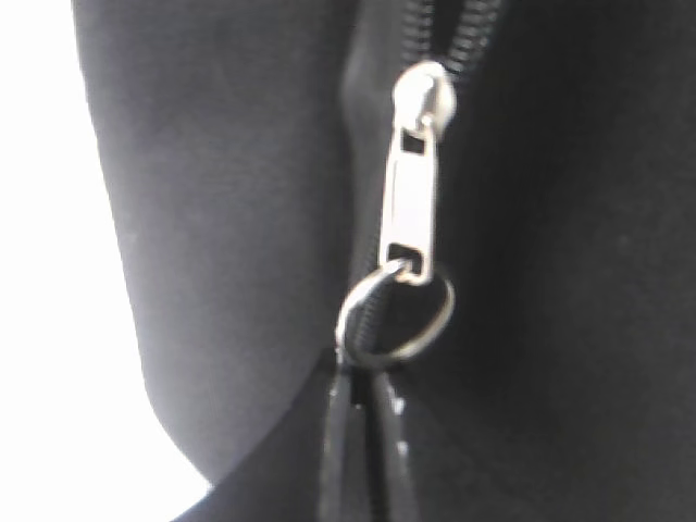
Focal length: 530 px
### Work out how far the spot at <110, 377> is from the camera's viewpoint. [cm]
That's 20 centimetres.

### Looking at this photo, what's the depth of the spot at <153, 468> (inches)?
The camera is 7 inches from the spot at <153, 468>.

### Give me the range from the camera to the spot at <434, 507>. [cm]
Maybe 6 centimetres.

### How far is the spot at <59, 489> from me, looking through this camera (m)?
Roughly 0.17 metres from the viewpoint.

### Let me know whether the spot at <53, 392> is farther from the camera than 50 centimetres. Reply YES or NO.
NO

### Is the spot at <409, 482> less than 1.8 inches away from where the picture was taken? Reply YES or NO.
NO

